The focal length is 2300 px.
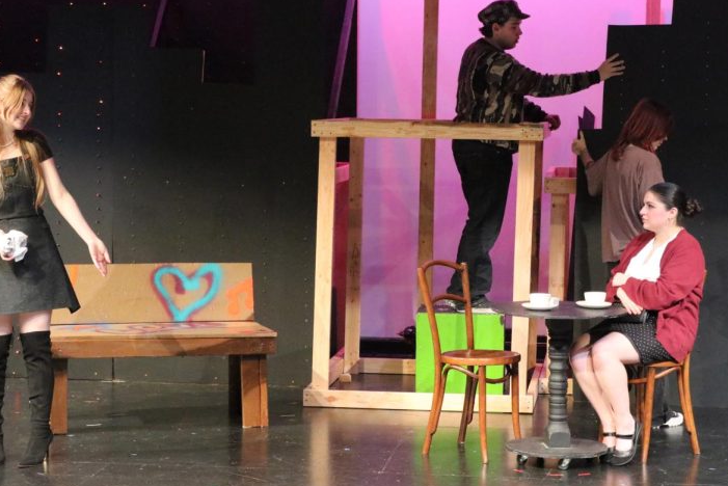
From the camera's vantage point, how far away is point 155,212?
41.4ft

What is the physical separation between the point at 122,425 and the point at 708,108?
340 centimetres

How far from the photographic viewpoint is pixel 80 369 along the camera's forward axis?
12.8m

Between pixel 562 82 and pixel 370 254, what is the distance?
3.28m

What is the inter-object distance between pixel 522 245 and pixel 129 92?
257cm

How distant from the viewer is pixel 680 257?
960cm

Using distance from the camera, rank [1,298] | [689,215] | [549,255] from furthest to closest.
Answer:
[549,255] → [689,215] → [1,298]

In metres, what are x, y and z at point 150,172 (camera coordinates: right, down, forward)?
(-1.17, -0.38, 12.59)

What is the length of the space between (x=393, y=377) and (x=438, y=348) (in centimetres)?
294

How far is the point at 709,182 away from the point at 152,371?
326 cm

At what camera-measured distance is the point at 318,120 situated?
36.9 feet

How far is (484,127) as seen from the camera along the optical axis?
36.4ft

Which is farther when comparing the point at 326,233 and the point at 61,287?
the point at 326,233

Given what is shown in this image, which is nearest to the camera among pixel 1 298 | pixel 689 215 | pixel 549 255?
pixel 1 298

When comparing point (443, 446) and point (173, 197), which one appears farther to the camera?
point (173, 197)

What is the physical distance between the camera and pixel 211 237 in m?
12.6

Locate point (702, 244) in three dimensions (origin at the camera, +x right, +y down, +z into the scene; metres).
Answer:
(1.73, 0.01, 11.75)

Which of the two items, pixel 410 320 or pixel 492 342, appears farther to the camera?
pixel 410 320

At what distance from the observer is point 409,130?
11173mm

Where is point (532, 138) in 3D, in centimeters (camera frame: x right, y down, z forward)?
(81, -50, 1107)

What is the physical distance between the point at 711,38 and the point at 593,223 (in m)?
1.18

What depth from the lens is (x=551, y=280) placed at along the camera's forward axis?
40.3ft

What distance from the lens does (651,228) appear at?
9757 mm
